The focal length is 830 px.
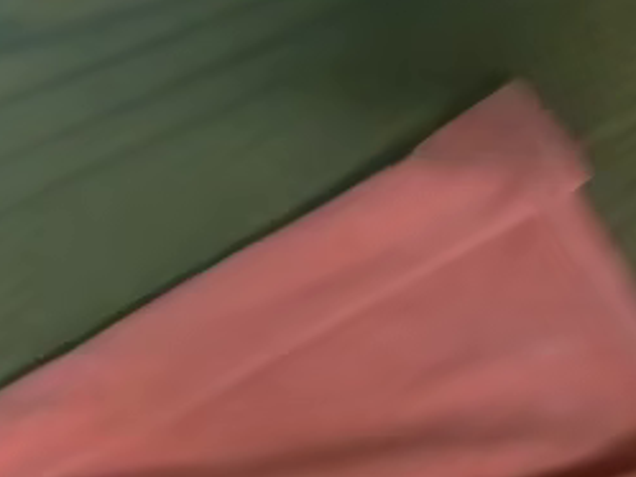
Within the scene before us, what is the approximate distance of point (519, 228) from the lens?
265 mm

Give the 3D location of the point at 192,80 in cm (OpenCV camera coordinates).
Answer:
(-4.2, -5.4, 29.4)

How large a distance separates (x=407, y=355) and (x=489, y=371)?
0.086 feet

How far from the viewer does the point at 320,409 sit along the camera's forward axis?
26.4 cm

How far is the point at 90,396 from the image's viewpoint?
27.7cm

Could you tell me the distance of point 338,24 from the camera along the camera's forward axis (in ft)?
0.95

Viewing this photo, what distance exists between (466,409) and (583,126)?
0.324 feet

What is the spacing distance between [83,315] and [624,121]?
0.19 metres

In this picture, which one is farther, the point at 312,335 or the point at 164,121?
the point at 164,121

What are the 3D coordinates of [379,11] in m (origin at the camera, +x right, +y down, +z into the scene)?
(0.021, -0.076, 0.287)

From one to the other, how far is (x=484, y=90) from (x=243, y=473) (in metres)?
0.15

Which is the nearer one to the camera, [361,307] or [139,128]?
[361,307]

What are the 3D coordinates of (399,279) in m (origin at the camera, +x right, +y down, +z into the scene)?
(0.027, 0.014, 0.268)

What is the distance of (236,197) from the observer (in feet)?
0.93

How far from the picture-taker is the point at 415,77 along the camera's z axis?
281 mm

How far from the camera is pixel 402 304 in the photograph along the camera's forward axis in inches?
10.48

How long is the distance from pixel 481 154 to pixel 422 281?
4.6 cm

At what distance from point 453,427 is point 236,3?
0.531 feet

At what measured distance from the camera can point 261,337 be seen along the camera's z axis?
27.2cm

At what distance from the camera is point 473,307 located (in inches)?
10.32

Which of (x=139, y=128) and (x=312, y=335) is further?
(x=139, y=128)
